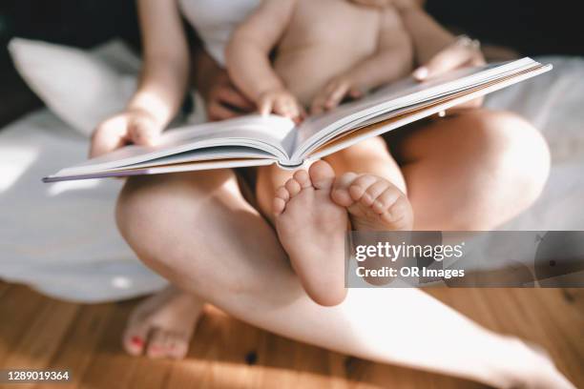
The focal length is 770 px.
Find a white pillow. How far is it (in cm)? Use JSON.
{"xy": [77, 79], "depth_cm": 108.4}
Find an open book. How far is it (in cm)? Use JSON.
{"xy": [306, 134], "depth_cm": 74.1}
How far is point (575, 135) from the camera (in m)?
0.99
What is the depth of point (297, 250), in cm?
72.3
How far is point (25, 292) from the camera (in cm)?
101.8
